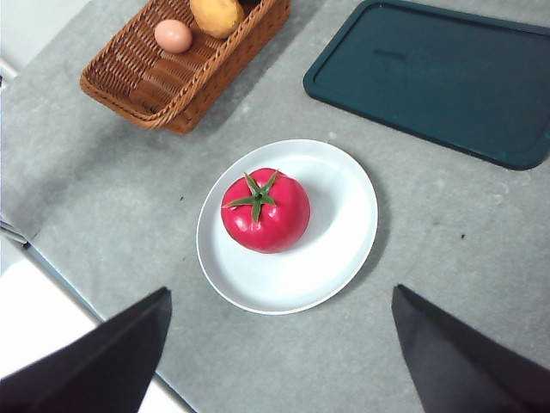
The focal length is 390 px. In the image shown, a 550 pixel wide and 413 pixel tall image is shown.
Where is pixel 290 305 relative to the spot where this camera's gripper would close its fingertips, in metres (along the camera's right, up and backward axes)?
(0.006, -0.060, -0.223)

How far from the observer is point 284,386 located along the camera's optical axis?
12.92 inches

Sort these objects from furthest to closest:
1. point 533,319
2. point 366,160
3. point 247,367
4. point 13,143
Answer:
point 13,143 → point 366,160 → point 247,367 → point 533,319

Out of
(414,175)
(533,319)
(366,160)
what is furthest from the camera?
(366,160)

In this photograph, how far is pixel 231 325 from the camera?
0.367 m

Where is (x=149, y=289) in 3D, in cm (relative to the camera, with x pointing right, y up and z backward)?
(-14.1, -9.0, -41.3)

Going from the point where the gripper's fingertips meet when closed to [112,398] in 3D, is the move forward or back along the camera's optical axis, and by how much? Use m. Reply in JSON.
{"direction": "back", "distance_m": 0.035}

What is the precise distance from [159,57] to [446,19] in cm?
38.3

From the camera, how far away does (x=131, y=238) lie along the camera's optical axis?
45.1 cm

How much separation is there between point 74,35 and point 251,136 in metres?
0.465

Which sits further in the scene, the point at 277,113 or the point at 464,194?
the point at 277,113

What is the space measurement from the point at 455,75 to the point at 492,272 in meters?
0.208

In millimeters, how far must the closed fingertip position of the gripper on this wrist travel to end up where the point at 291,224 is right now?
211

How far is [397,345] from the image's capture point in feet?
1.032

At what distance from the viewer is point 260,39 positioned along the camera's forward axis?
0.502 m

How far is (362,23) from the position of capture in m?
0.478

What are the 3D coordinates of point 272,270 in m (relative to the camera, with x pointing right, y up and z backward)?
(-0.009, -0.063, -0.373)

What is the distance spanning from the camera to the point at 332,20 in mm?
501

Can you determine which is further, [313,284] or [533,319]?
[313,284]

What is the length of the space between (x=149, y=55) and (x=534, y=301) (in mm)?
542

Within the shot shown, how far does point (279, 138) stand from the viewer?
446 mm

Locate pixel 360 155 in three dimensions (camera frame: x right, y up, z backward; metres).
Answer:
(0.082, 0.052, -0.402)

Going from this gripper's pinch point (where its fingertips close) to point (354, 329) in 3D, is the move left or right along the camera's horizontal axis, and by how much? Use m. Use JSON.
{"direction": "right", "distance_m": 0.061}

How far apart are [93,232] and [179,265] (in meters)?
0.137

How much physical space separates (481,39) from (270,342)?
378 mm

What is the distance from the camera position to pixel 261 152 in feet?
1.389

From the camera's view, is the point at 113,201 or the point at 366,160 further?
the point at 113,201
